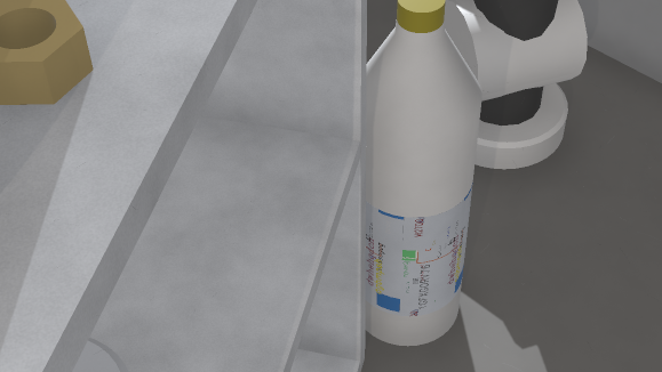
Where along the depth axis is point (x=439, y=259), counting from the camera? Answer in a sentence. Answer: Seen from the camera, point (x=439, y=259) lies at a depth of 773 mm.
In this image, is the nut seen at (x=33, y=65) over 400 mm away from the camera? (yes/no) Answer: No.
how about the bottle seen at (x=417, y=172), is it farther than 300 mm from the camera
(yes/no) Answer: Yes.
Is the distance from the camera to point (x=216, y=70) greater than the distance to point (x=470, y=269)? (yes/no) Answer: No.
In terms of distance to the camera, which is greater: point (x=407, y=315) or point (x=493, y=116)? Answer in a sentence. Answer: From the camera's viewpoint, the farther of point (x=407, y=315) and point (x=493, y=116) is point (x=493, y=116).
